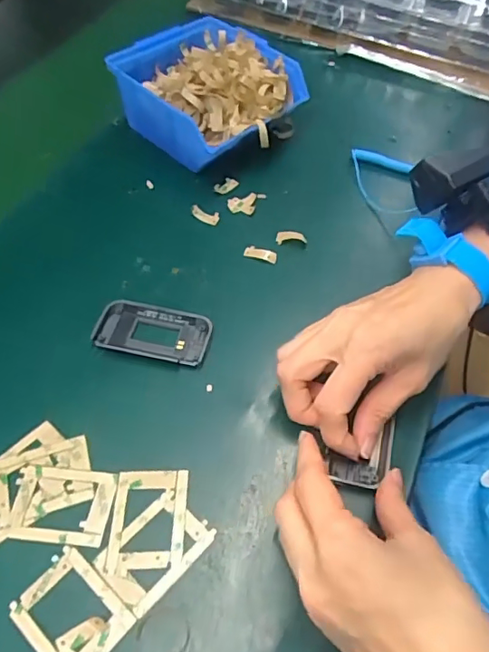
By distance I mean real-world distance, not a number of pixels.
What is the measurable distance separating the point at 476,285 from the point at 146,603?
0.843 feet

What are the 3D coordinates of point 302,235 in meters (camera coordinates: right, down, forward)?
(0.050, -0.074, 0.418)

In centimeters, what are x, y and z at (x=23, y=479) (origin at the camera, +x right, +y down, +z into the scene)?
(-12.3, 8.7, 31.6)

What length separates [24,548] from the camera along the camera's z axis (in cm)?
29.5

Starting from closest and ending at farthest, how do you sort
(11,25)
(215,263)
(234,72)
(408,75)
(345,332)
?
(345,332), (215,263), (234,72), (408,75), (11,25)

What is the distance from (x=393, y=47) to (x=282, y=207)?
0.881 ft

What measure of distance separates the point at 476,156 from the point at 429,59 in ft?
0.937

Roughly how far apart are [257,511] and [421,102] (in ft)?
1.502

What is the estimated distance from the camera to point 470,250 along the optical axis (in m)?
0.315

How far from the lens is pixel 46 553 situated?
293 millimetres

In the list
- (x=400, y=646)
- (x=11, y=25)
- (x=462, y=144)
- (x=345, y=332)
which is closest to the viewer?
(x=400, y=646)

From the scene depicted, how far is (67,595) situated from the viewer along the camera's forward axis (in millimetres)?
282

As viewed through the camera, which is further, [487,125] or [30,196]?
[487,125]

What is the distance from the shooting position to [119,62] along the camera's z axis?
1.497 ft

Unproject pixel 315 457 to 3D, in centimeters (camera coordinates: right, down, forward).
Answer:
(3.9, 6.9, 27.4)

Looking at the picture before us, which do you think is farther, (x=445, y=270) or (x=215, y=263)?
(x=215, y=263)

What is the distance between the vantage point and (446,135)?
1.636 feet

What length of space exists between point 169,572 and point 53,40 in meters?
1.088

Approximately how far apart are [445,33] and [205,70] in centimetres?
27.6

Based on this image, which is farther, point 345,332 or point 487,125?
point 487,125

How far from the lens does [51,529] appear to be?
0.300 m

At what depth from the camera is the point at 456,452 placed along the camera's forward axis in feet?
1.491

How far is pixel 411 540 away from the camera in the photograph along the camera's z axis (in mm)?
247
